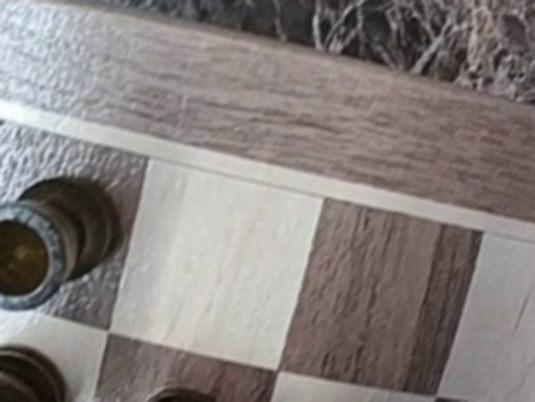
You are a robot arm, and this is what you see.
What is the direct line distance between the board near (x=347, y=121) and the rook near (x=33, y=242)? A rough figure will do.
around 6 centimetres
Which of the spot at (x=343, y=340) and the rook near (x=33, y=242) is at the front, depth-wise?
the rook near (x=33, y=242)
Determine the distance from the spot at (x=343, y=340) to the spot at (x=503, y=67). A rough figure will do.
around 7 centimetres
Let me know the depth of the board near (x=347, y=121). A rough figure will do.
around 11 centimetres
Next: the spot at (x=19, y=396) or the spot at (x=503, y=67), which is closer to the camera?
the spot at (x=19, y=396)
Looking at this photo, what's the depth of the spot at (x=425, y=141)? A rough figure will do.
around 11 centimetres
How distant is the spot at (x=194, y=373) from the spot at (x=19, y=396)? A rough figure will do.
around 3 centimetres
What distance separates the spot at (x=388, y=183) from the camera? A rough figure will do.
around 11 centimetres
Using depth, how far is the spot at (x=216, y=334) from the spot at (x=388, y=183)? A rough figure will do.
around 4 centimetres
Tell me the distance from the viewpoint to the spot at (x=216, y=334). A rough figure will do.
around 11 centimetres
